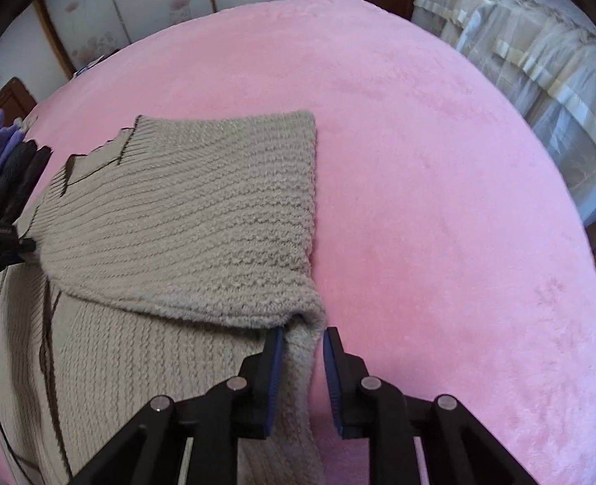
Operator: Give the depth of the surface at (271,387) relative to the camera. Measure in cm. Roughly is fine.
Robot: About 7 cm
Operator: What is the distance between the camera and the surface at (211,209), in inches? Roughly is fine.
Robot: About 7 in
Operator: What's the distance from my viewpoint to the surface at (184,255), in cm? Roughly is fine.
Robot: About 15 cm
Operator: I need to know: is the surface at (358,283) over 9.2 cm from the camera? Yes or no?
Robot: Yes
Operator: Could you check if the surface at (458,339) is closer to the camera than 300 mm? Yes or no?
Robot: Yes
